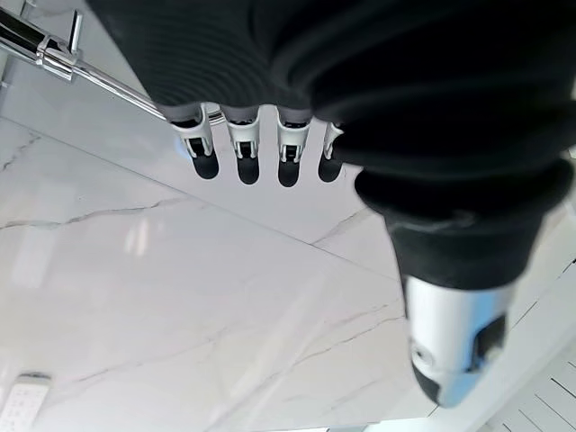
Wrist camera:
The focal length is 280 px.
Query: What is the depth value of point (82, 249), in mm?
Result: ~545 millimeters
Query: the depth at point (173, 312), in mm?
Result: ~674 millimeters
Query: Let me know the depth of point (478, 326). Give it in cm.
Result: ~7.5 centimeters
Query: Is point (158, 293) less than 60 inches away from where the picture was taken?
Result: yes
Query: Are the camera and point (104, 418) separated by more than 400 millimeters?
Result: yes
